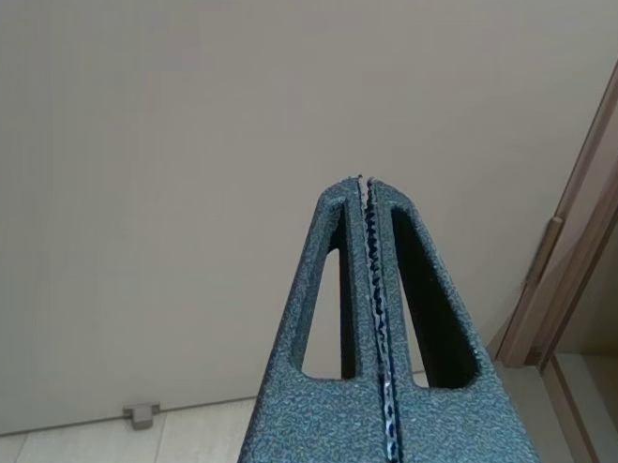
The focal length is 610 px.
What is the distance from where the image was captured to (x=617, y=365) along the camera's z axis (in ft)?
3.18

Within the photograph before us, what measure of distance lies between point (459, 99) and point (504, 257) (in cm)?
28.0

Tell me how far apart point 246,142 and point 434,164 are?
0.23 metres

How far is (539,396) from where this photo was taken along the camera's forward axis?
0.97 metres

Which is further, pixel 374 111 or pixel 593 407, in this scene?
pixel 593 407

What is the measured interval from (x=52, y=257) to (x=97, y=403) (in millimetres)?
257

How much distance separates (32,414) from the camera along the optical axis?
0.81 metres

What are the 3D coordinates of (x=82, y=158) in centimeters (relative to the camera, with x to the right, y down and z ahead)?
(-23.3, -7.5, 61.9)

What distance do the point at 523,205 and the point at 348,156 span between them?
27.1 centimetres

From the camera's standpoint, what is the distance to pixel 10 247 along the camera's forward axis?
65.6cm

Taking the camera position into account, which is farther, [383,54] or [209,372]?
[209,372]

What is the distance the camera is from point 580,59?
0.68 metres

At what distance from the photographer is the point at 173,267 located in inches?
28.64

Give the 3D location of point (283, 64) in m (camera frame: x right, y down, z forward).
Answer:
(-0.025, -0.169, 0.608)

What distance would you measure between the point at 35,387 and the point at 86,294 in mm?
170

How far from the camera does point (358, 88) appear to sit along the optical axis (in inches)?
25.24

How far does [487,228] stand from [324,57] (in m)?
0.35

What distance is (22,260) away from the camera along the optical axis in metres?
0.67

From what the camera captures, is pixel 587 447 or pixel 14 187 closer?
pixel 14 187

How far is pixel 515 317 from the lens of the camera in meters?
0.94

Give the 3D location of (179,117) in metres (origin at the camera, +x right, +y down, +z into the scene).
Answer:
(-0.133, -0.117, 0.618)
